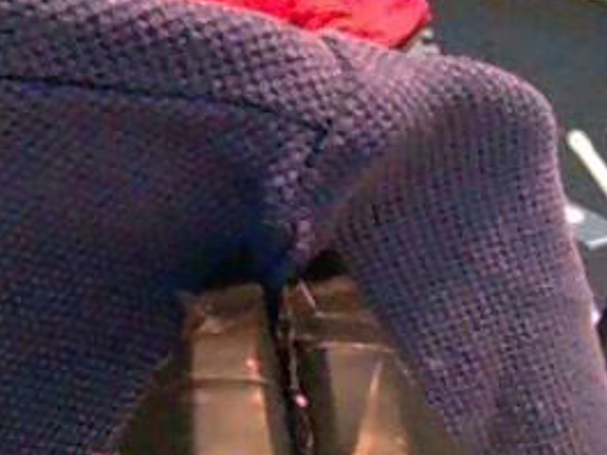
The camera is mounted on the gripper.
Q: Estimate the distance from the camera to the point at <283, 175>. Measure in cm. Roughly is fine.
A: About 9 cm.
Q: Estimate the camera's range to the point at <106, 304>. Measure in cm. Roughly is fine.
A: About 9 cm.
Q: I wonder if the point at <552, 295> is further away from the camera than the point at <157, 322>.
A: Yes.
